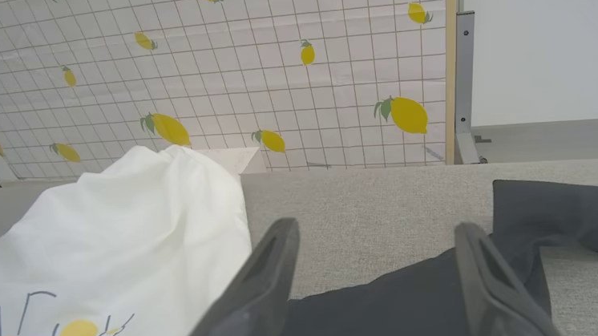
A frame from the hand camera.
Which lies at the greater depth: point [425, 237] or point [241, 80]?

point [241, 80]

Point [115, 235] is how far from the camera, in millimeters? A rough figure will do.

364

Please determine whether point [207, 94] is closer to the camera than point [65, 263]. Reply YES or NO.

NO

